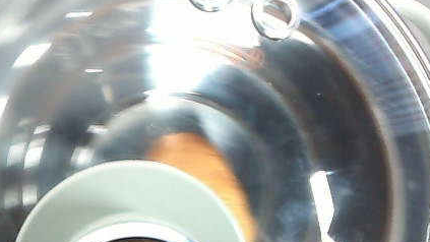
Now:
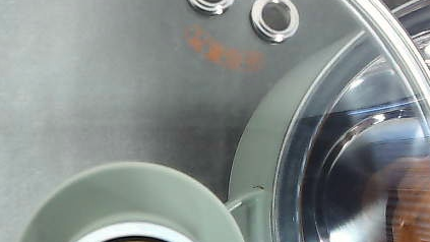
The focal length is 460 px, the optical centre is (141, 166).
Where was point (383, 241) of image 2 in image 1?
hidden
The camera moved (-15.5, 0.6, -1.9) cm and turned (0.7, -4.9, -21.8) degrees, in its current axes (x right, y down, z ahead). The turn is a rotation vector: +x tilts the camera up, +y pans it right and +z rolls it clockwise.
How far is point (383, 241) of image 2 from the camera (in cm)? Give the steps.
Same point in image 1: hidden, so can't triangulate
Depth by eye ~ 33.8 cm
